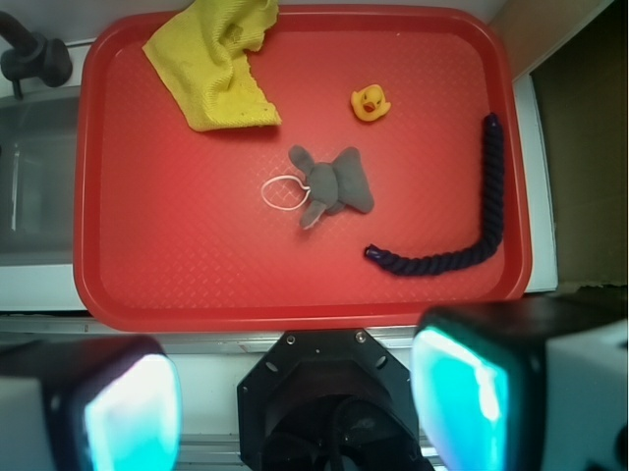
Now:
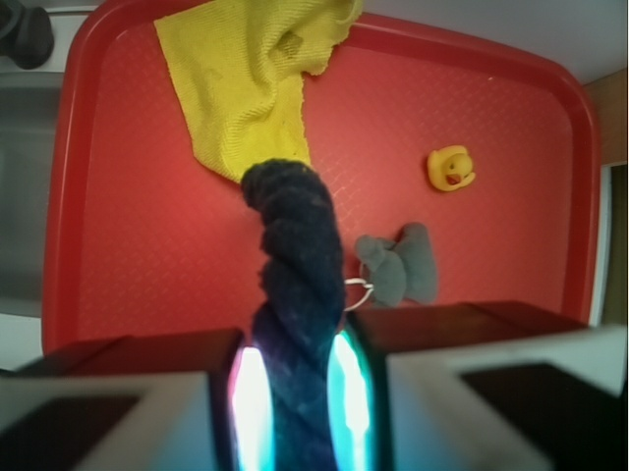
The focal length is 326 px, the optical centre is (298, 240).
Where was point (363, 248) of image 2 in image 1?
[293, 155]
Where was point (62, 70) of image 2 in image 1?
[79, 83]
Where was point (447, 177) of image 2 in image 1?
[364, 106]
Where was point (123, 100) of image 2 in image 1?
[123, 95]
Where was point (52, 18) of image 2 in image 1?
[69, 49]
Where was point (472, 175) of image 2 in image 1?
[387, 103]
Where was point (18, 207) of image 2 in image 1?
[53, 184]
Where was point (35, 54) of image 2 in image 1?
[59, 73]
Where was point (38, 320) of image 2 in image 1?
[71, 265]
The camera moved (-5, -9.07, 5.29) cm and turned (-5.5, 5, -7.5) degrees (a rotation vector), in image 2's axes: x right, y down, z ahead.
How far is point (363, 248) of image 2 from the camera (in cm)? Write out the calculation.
Match in image 1: (293, 155)
Lens distortion: small
Without the rotation = (293, 155) rotated by (5.5, -5, 7.5) degrees = (278, 118)
Disparity in y = 118 - 248 = -130 px
Pixels from centre = 118 - 240 = -122 px
Depth = (focal length · move down - pixels from centre · move ahead) / disparity = (326 · (-9.07) - (-122) · 5.29) / (-130) = (-2956.82 - (-645.38)) / (-130) = -2311.44 / (-130) = 17.8 cm
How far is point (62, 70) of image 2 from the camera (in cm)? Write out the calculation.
Match in image 1: (79, 83)
Lens distortion: too large to triangulate
Depth ≈ 21.7 cm
